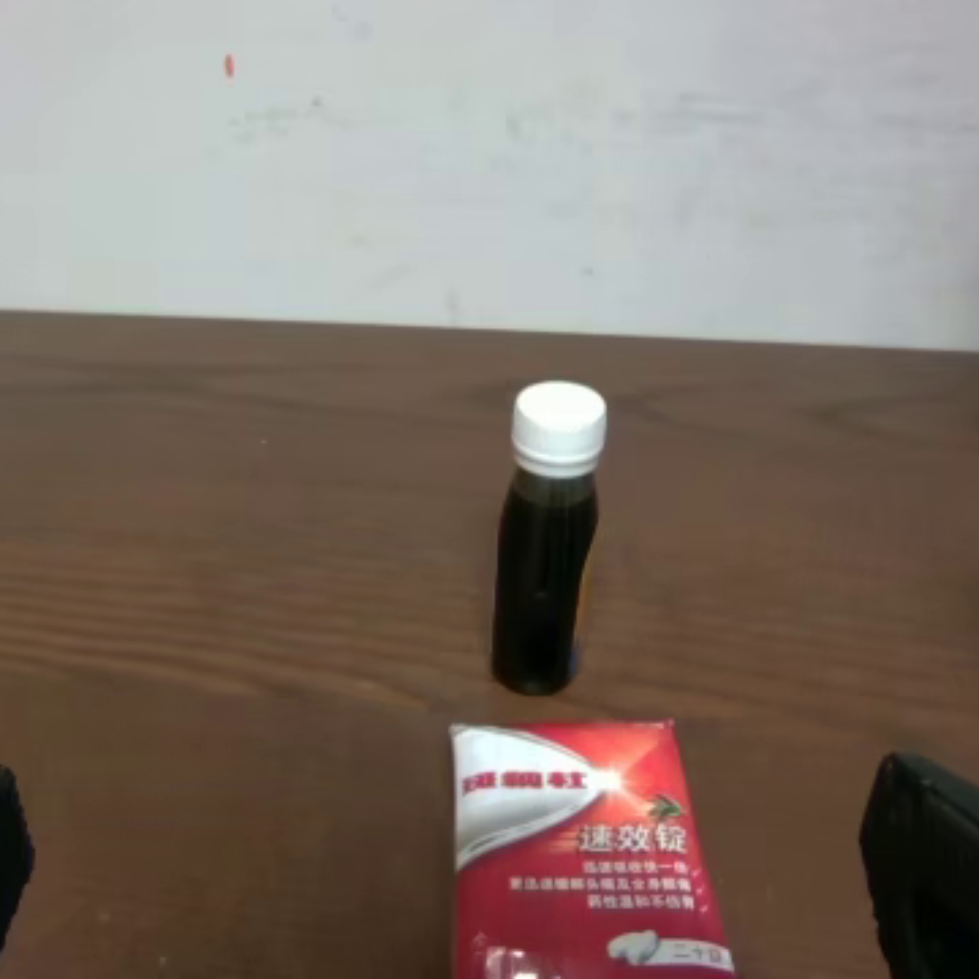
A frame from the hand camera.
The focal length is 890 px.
Which side of the white cap near 561,409 is its far side from the gripper, left or right, as the camera sees it?
Right
Trimming the picture strip by strip from its bottom, does the white cap near 561,409 survive longer than the red packet near 586,893?
Yes
